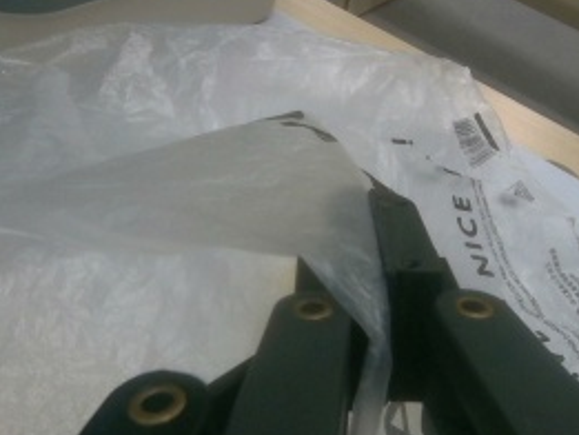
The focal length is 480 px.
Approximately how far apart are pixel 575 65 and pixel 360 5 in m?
0.948

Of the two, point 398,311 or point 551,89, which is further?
point 551,89

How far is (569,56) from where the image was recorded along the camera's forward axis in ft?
6.405

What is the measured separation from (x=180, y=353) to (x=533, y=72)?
2000 mm

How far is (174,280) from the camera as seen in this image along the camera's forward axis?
0.253 metres

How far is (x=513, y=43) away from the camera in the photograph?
76.76 inches

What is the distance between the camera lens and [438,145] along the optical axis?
305 mm

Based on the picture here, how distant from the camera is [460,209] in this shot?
0.277 metres

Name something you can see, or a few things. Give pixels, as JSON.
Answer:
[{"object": "clear film", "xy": [189, 185]}]

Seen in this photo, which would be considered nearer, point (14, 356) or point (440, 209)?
point (14, 356)

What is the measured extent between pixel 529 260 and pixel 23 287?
0.878 ft

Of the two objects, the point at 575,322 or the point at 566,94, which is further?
the point at 566,94

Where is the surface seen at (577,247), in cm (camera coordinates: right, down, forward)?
(17.3, 1.8, 27.7)

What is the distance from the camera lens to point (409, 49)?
48.5 cm

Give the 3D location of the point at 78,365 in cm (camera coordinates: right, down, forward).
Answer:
(-9.3, 6.5, 22.3)

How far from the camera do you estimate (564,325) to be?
0.807 feet

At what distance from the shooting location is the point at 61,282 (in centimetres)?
24.3

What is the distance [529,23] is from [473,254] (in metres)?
2.276
